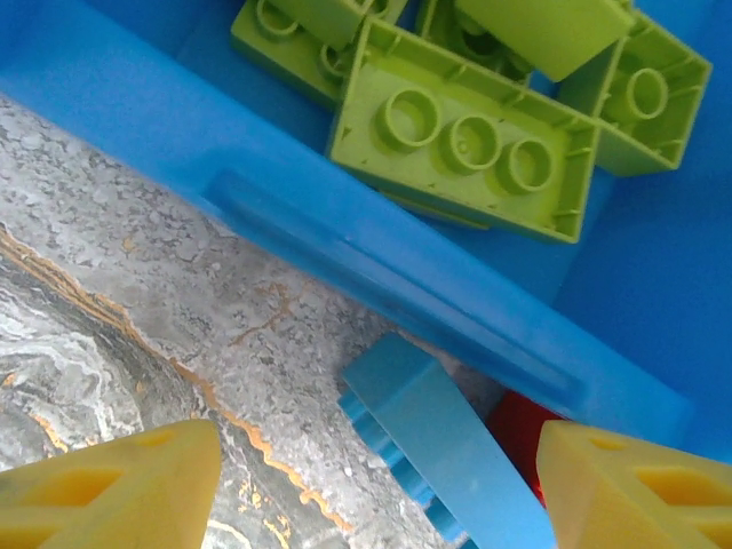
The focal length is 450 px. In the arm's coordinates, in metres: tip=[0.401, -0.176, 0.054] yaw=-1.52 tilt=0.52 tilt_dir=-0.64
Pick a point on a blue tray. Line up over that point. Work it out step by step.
Blue tray: at (343, 240)
Going straight down, the gripper lands at: (355, 418)
Error right in the picture ≈ -0.012 m
Error up in the picture ≈ 0.042 m
Picture right, in the arm's axes = (cos(yaw), sin(yaw)) = (cos(-1.52), sin(-1.52)) = (0.051, -0.999)
Picture up, in the arm's axes = (-sin(yaw), cos(yaw)) = (0.999, 0.051)
Move = error right * picture right + error up * picture up = -0.012 * (0.051, -0.999) + 0.042 * (0.999, 0.051) = (0.041, 0.014) m
Goal = tip + move = (0.401, -0.176) + (0.041, 0.014) = (0.442, -0.162) m
Length of the move = sqrt(0.041^2 + 0.014^2) = 0.043 m
Lined up already (within 0.02 m)? 0.043 >= 0.02, so no
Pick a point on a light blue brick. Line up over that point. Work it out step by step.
Light blue brick: at (440, 446)
Going straight down, the gripper lands at: (355, 418)
Error right in the picture ≈ 0.017 m
Error up in the picture ≈ -0.005 m
Picture right, in the arm's axes = (cos(yaw), sin(yaw)) = (cos(-1.52), sin(-1.52)) = (0.051, -0.999)
Picture up, in the arm's axes = (-sin(yaw), cos(yaw)) = (0.999, 0.051)
Move = error right * picture right + error up * picture up = 0.017 * (0.051, -0.999) + (-0.005) * (0.999, 0.051) = (-0.004, -0.017) m
Goal = tip + move = (0.401, -0.176) + (-0.004, -0.017) = (0.397, -0.193) m
Length of the move = sqrt((-0.004)^2 + (-0.017)^2) = 0.017 m
Lined up already (within 0.02 m)? 0.017 < 0.02, so yes
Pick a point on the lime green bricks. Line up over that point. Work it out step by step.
Lime green bricks: at (463, 137)
Going straight down, the gripper lands at: (355, 418)
Error right in the picture ≈ 0.025 m
Error up in the picture ≈ 0.067 m
Picture right, in the arm's axes = (cos(yaw), sin(yaw)) = (cos(-1.52), sin(-1.52)) = (0.051, -0.999)
Picture up, in the arm's axes = (-sin(yaw), cos(yaw)) = (0.999, 0.051)
Move = error right * picture right + error up * picture up = 0.025 * (0.051, -0.999) + 0.067 * (0.999, 0.051) = (0.068, -0.022) m
Goal = tip + move = (0.401, -0.176) + (0.068, -0.022) = (0.469, -0.198) m
Length of the move = sqrt(0.068^2 + (-0.022)^2) = 0.071 m
Lined up already (within 0.02 m)? 0.071 >= 0.02, so no
